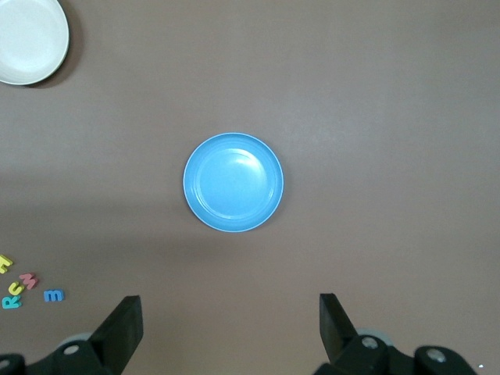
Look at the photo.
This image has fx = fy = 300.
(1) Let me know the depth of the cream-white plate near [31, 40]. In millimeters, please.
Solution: 595 millimeters
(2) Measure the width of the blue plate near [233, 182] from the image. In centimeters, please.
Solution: 19.9 centimeters
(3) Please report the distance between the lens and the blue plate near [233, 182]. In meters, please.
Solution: 0.615 meters
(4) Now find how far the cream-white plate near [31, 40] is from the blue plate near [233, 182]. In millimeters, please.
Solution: 489 millimeters
